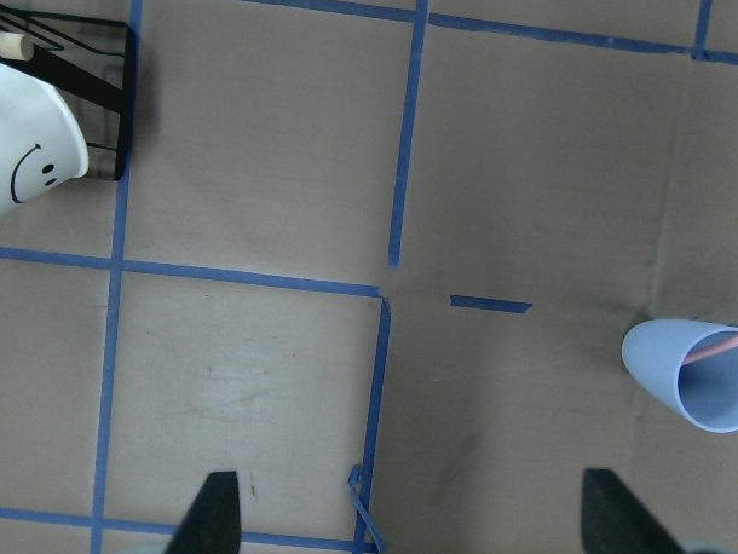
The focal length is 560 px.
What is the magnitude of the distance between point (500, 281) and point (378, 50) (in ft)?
0.749

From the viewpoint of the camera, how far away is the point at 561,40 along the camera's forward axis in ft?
1.580

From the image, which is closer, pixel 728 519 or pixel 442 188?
pixel 442 188

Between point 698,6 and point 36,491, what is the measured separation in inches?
28.80

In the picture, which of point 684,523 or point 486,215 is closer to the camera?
point 486,215

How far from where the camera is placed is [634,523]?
0.118 metres

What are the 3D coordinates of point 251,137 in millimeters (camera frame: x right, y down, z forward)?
(-102, -121, 484)

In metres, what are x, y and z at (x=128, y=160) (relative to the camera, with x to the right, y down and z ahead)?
(-0.207, -0.101, 0.483)

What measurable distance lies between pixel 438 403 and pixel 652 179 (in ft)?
0.908

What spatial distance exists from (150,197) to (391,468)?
0.324m

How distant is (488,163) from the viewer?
1.610 ft

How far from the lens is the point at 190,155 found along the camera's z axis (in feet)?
1.589

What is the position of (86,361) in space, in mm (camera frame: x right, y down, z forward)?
(-252, 75, 500)

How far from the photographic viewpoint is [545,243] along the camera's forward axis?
1.636 ft

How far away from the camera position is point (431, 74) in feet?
1.581

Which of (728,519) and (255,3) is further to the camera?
(728,519)

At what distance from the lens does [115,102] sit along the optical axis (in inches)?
18.01

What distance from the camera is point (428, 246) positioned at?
497 millimetres

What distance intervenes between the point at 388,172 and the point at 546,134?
0.466 ft

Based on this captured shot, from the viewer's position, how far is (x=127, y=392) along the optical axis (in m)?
0.504

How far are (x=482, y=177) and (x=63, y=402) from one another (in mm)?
424
